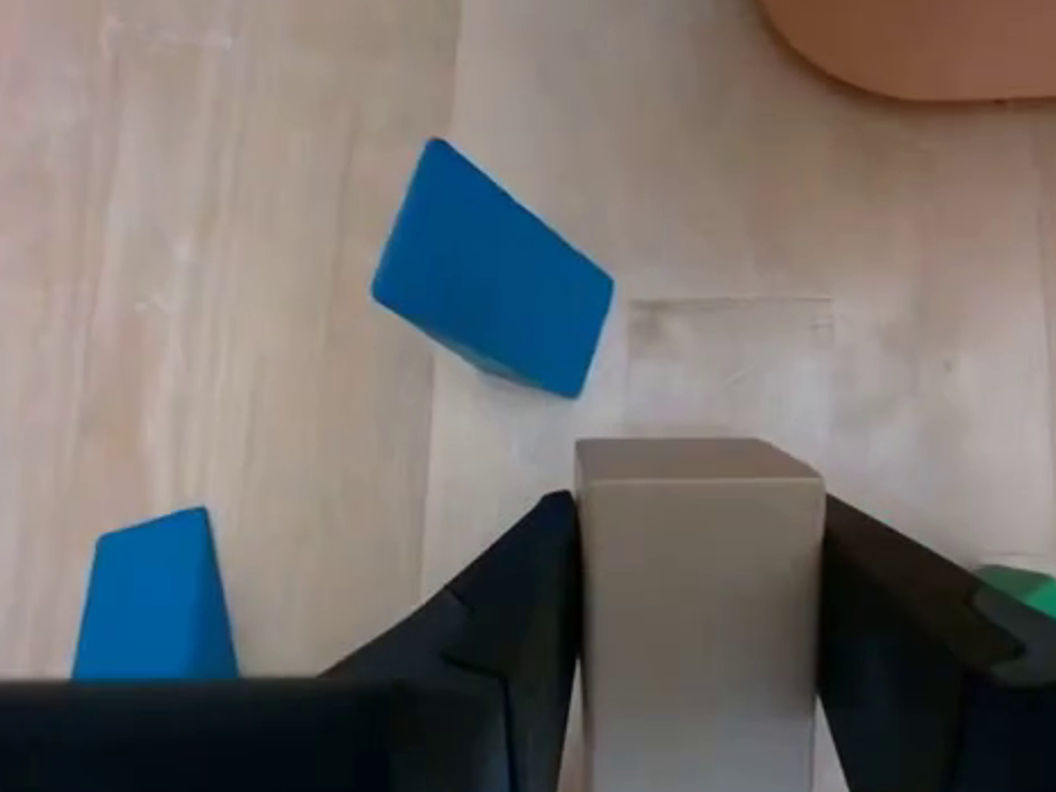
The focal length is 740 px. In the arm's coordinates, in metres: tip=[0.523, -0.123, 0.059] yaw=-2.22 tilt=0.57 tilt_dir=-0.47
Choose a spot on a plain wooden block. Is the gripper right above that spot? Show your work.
Plain wooden block: at (699, 583)
Where the gripper would land: (683, 523)
Error right in the image ≈ 0.002 m
Error up in the image ≈ -0.007 m
Image right, in the arm's axes = (cos(yaw), sin(yaw)) = (cos(-2.22), sin(-2.22)) = (-0.605, -0.797)
Image up, in the arm's axes = (-sin(yaw), cos(yaw)) = (0.797, -0.605)
Move = error right * image right + error up * image up = 0.002 * (-0.605, -0.797) + (-0.007) * (0.797, -0.605) = (-0.007, 0.003) m
Goal = tip + move = (0.523, -0.123) + (-0.007, 0.003) = (0.516, -0.120) m
Length of the move = sqrt((-0.007)^2 + 0.003^2) = 0.008 m
Lined up (within 0.02 m)? 0.008 < 0.02, so yes
